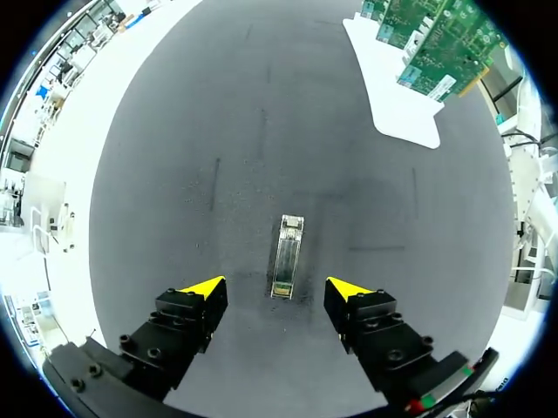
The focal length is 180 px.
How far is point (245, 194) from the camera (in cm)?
12.8
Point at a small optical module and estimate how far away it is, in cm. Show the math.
Location: (286, 257)
Edge pixels: (276, 255), (298, 258)
Span in the image = √((298 − 276)² + (258 − 255)²) = 22 px
Actual span ≈ 1.5 cm
Distance from the camera = focal length × actual span / span in the image = 180 × 1.5 / 22 = 12.3 cm
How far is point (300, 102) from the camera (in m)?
0.14
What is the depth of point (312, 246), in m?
0.12
